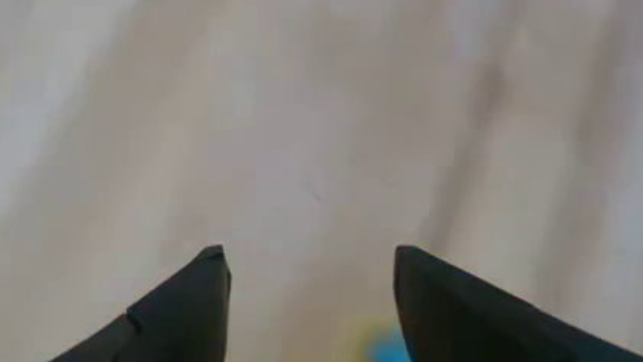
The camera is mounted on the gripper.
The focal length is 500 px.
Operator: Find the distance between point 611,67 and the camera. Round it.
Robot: The camera depth at point 611,67 is 0.26 m.
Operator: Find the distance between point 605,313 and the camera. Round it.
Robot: The camera depth at point 605,313 is 0.23 m.
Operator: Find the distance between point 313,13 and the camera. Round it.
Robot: The camera depth at point 313,13 is 0.26 m.
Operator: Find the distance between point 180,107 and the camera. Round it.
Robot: The camera depth at point 180,107 is 0.24 m.
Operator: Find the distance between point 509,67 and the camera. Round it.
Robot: The camera depth at point 509,67 is 0.26 m.
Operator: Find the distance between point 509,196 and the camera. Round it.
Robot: The camera depth at point 509,196 is 0.24 m.
